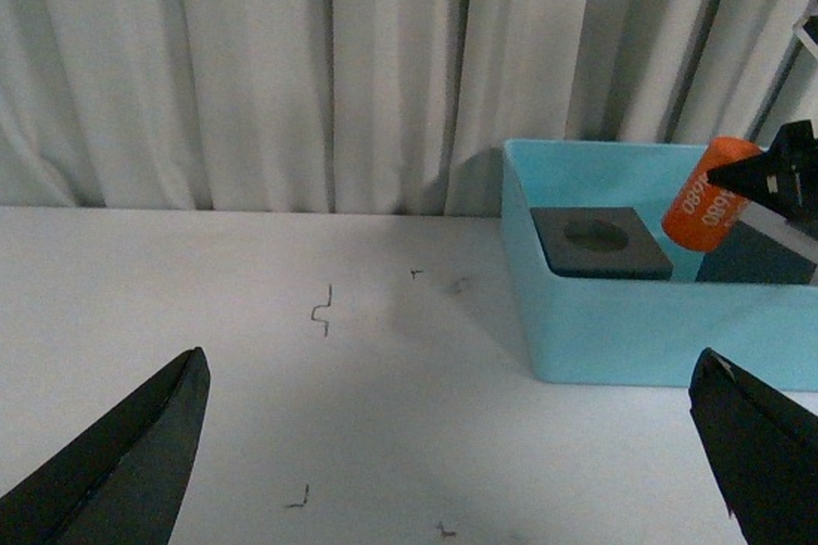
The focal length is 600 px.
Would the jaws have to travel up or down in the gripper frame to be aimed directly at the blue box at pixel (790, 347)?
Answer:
Down.
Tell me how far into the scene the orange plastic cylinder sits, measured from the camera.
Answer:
44.7cm.
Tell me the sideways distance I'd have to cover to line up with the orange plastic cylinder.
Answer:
Right 23.3cm.
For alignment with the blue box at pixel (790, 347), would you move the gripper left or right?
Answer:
Right.
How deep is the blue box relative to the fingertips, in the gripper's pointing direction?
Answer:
23.6cm.
